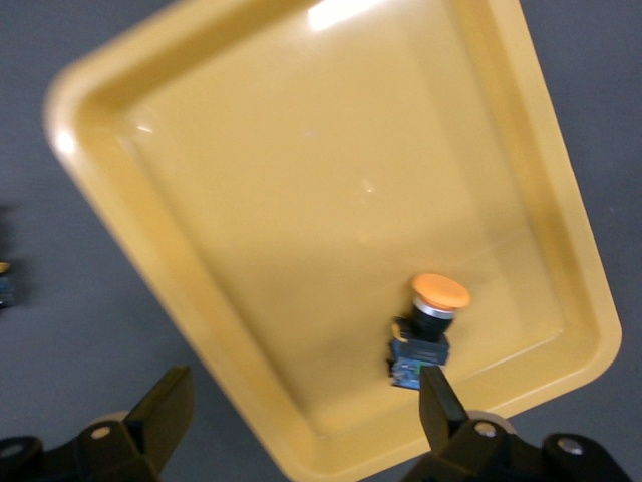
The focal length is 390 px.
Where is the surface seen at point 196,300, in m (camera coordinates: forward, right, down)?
(0.255, -0.084, 0.038)

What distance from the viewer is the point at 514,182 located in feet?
0.85

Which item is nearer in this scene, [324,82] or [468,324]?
[324,82]

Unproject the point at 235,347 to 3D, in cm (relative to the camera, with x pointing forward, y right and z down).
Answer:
(27.2, -6.2, 7.4)

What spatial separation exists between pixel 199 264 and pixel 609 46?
11.71 inches

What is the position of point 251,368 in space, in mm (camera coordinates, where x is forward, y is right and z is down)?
(280, -52, 91)

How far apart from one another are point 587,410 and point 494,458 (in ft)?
0.98

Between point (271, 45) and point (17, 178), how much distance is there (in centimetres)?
18.8

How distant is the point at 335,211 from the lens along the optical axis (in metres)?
0.26

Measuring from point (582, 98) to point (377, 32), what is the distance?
139mm

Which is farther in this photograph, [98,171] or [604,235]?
[604,235]

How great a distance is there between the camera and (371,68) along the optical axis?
0.24 meters

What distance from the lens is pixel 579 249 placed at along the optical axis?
0.816 feet

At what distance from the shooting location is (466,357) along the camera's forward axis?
0.30 meters

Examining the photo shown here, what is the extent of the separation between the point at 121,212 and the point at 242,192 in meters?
0.07

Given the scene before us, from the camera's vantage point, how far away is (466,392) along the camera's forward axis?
295 mm

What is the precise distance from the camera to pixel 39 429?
0.31 m

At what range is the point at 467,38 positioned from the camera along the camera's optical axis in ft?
0.76

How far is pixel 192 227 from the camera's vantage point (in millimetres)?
262

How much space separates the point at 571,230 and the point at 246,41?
23.3 centimetres

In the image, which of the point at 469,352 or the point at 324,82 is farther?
the point at 469,352
